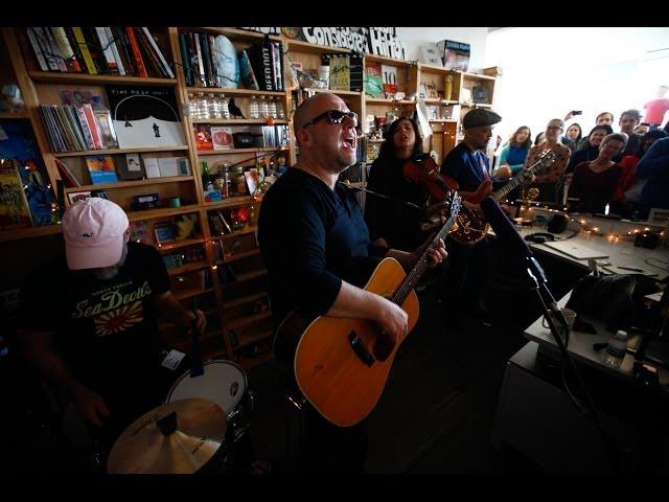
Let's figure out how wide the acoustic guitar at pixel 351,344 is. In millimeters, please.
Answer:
399 millimeters.
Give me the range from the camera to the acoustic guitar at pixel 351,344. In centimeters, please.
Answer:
122.6 centimeters.
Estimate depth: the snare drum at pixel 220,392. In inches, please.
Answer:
54.8 inches.
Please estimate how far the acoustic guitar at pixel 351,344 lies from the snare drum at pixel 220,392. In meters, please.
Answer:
0.609 meters.
